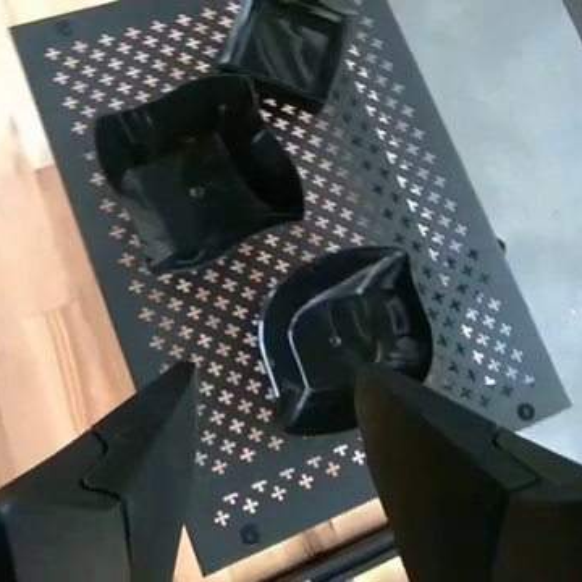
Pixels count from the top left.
Which vertical adjustment, up or down in the camera picture, aims the jaws straight at the glossy black wavy-rimmed mini plate at (198,167)? up
What's the horizontal offset of the glossy black wavy-rimmed mini plate at (198,167) from the tool tip in this view? Answer in centimeters. left by 3.2
Measured only along the gripper's pointing direction, how far away from the fingertips is the glossy black wavy-rimmed mini plate at (198,167)? Answer in centimeters. 20.3
